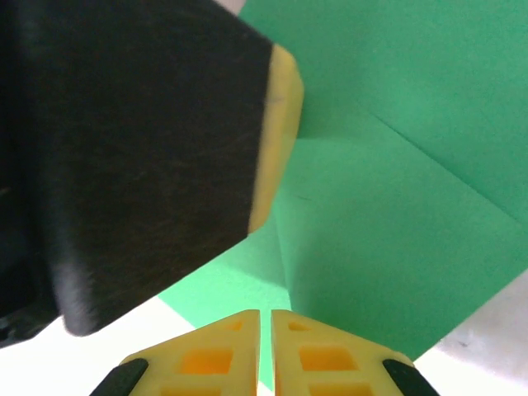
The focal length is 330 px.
Along its own axes, the gripper should go toward the paper seen at <396, 247> by 3 cm to the right and 2 cm up.
The image puts the paper seen at <396, 247> at a depth of 9 cm.
